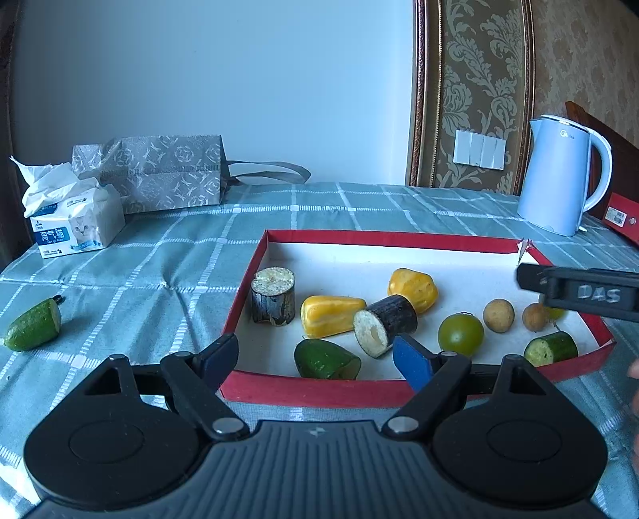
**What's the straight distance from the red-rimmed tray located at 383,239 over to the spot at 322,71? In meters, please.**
Approximately 0.521 m.

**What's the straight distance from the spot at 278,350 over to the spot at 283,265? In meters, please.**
Approximately 0.116 m.

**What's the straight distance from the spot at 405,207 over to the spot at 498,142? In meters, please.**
Approximately 0.449 m.

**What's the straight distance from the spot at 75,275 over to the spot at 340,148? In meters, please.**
Approximately 0.625 m.

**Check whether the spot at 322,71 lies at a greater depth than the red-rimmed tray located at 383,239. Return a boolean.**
True

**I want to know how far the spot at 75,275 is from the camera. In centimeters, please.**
Approximately 27.6 cm.

